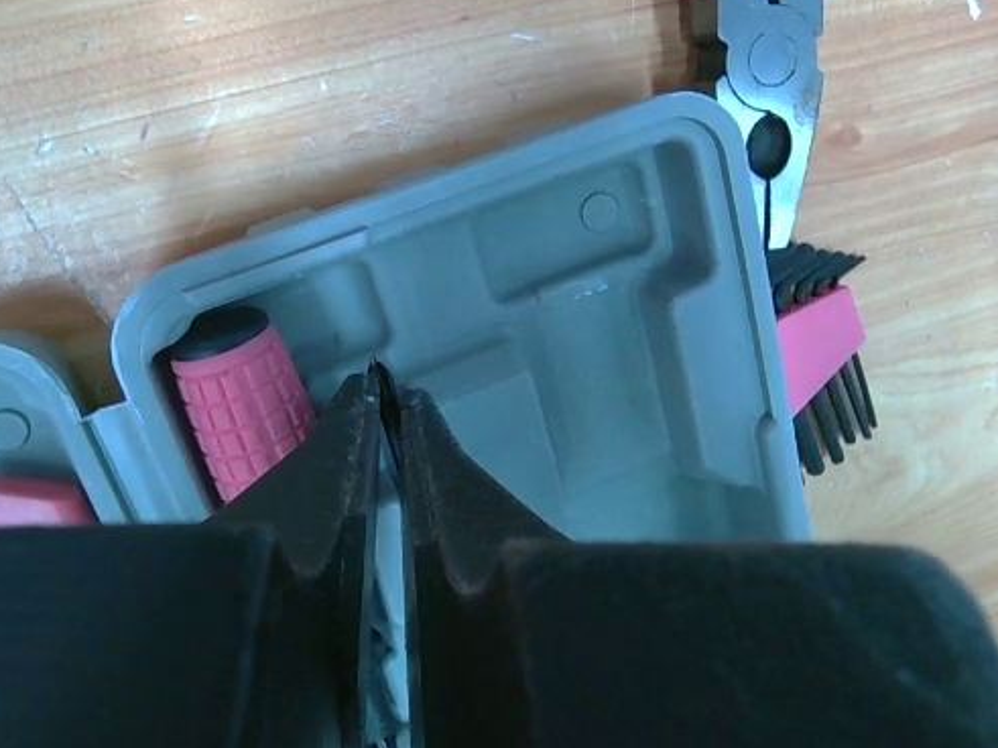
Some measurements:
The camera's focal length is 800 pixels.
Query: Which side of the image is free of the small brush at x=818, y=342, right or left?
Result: left
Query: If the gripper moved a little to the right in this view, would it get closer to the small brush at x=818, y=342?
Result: yes
